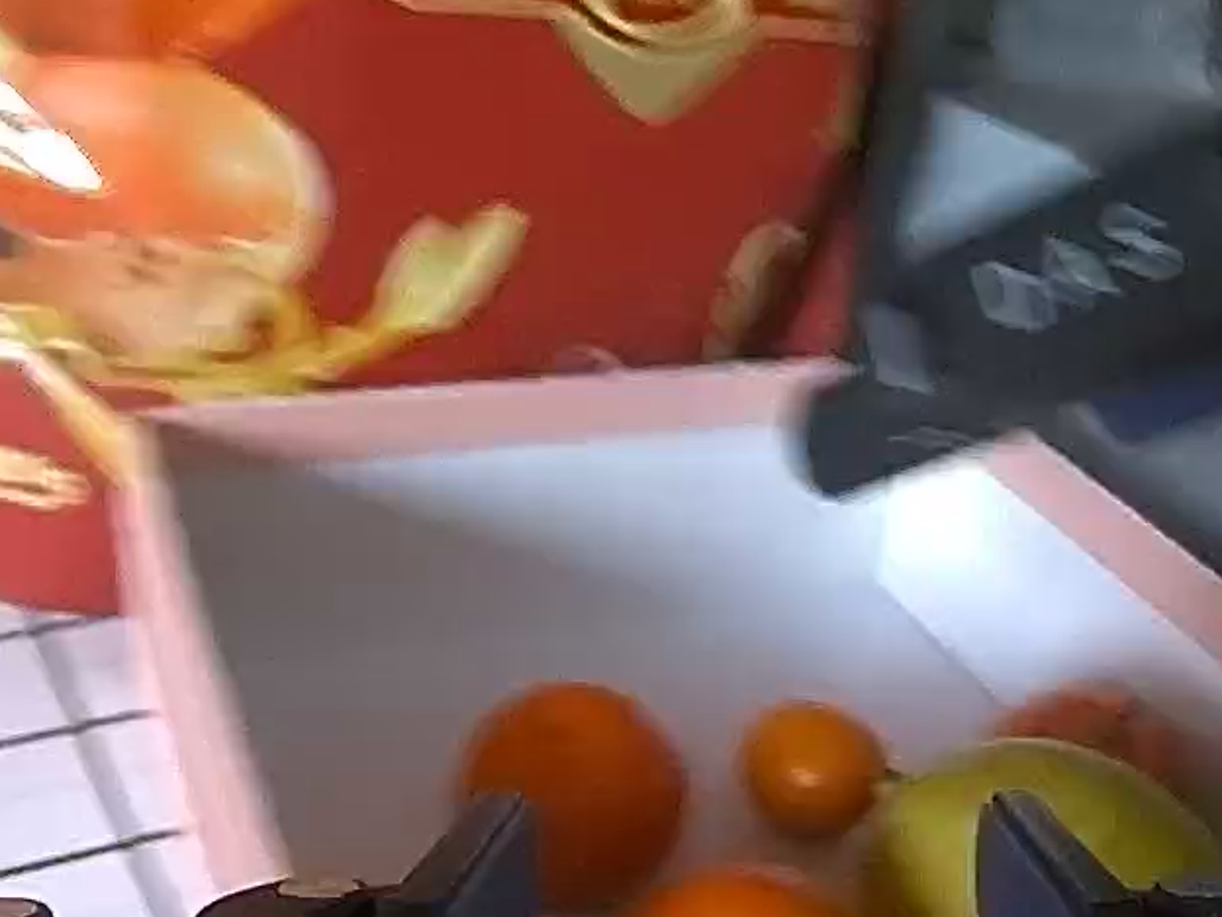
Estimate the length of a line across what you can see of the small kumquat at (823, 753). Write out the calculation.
Real size ≈ 2.8 cm
Edges: (761, 816), (858, 719)
Apparent size = √((858 − 761)² + (816 − 719)²) = 137 px
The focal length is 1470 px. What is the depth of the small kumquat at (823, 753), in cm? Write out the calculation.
Depth = focal length × real size / apparent size = 1470 × 2.8 / 137 = 30.0 cm
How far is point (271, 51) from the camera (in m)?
0.278
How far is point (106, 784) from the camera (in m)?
0.279
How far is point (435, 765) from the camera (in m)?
0.300
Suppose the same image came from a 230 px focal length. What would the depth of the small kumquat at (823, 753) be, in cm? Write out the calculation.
Depth = focal length × real size / apparent size = 230 × 2.8 / 137 = 4.7 cm
